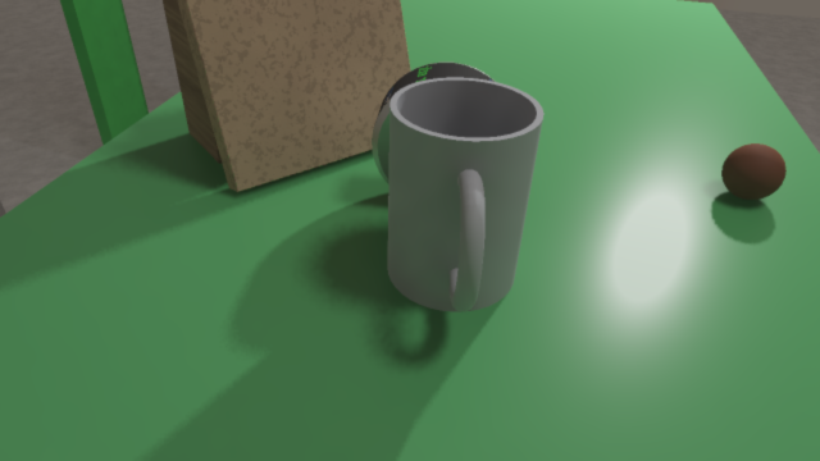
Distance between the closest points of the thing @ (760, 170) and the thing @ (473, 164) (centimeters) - 16.5 cm
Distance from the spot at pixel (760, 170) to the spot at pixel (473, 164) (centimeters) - 22.8 cm
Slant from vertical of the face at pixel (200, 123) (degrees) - 0°
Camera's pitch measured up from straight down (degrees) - 54°
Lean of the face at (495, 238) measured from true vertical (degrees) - 0°
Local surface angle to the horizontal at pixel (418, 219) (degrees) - 90°
